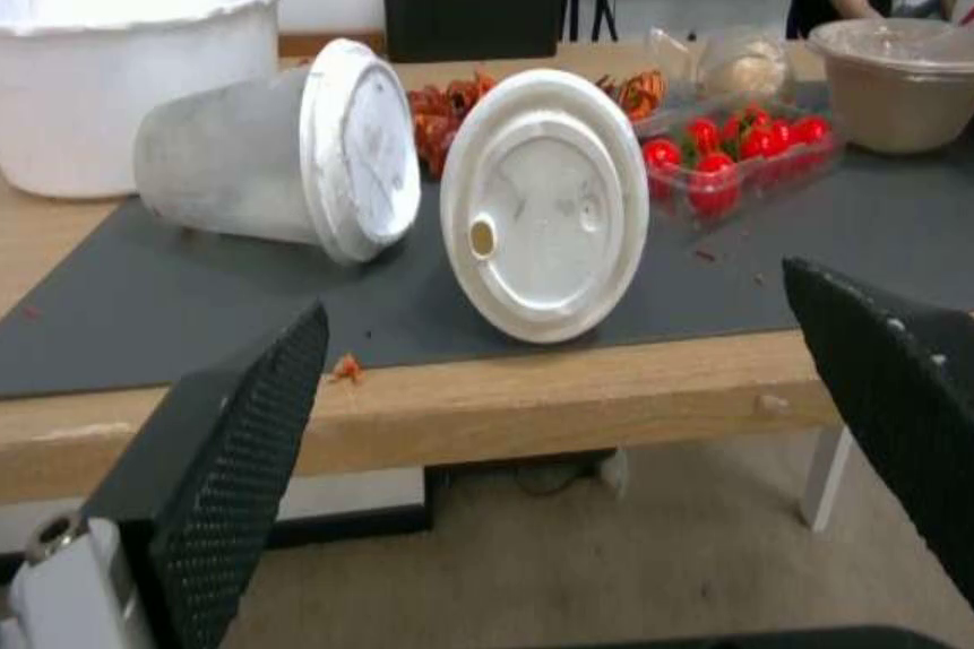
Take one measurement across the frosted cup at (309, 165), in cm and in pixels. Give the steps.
Actual size: about 15.3 cm
Endpoints: (166, 219), (411, 128)
Size in pixels = sqrt((411 - 166)^2 + (219 - 128)^2) = 261 px
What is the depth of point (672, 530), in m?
1.142
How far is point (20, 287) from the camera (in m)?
0.298
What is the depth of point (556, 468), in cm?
125.4
